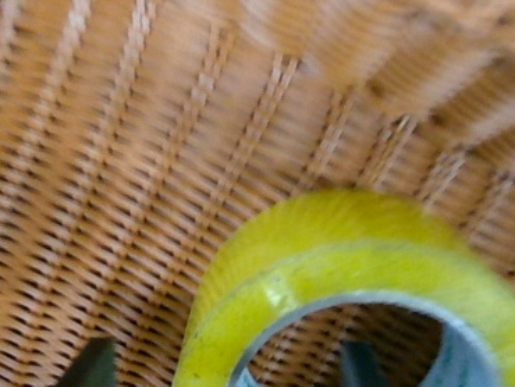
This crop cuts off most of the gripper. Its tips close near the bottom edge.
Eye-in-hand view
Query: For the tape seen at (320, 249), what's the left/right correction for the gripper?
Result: right by 2.6cm
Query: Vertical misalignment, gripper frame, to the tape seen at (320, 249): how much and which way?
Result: up by 4.5cm
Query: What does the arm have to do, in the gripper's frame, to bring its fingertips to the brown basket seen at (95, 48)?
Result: left by 4.5cm / up by 10.4cm / forward by 2.3cm
